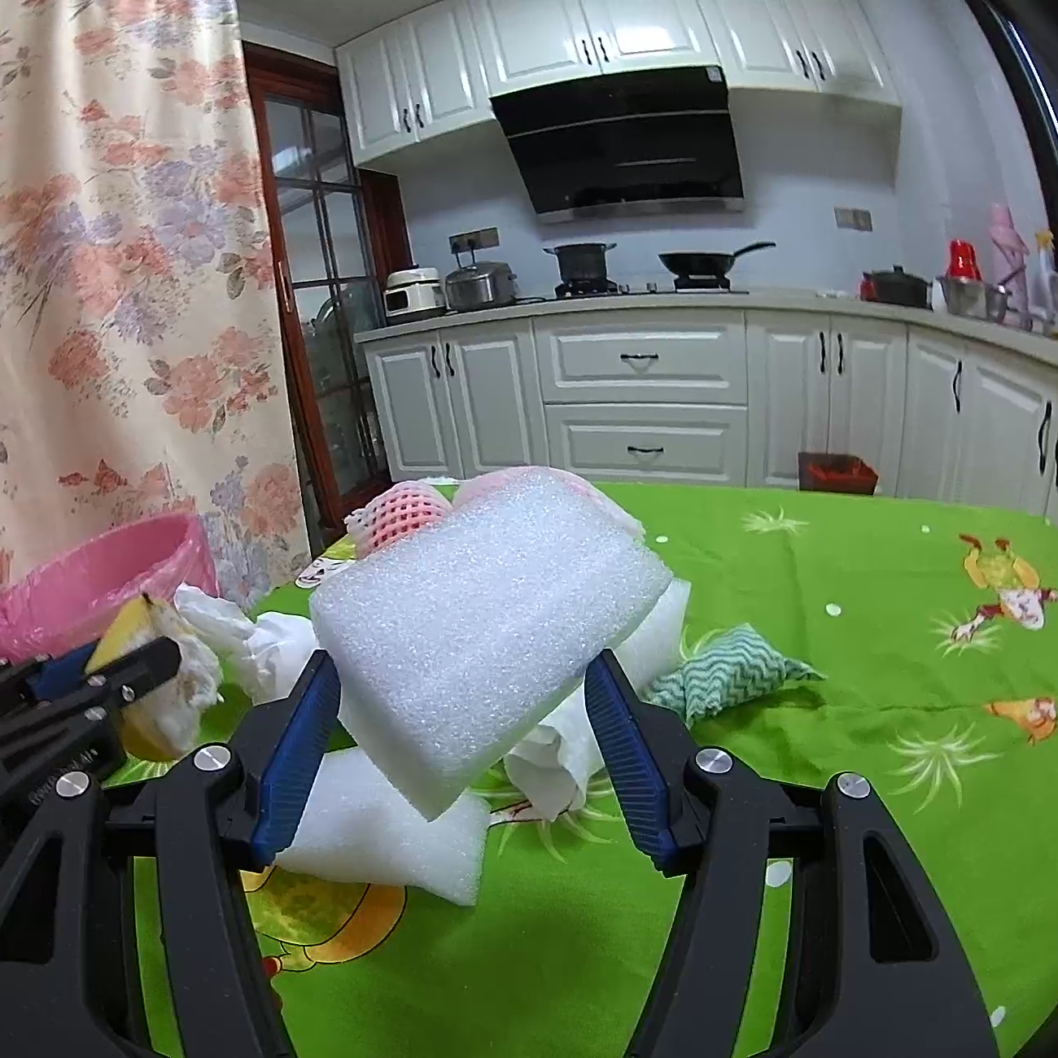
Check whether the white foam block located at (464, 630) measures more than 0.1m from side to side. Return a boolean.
False
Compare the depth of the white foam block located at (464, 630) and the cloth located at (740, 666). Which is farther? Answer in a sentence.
The cloth, it's more distant.
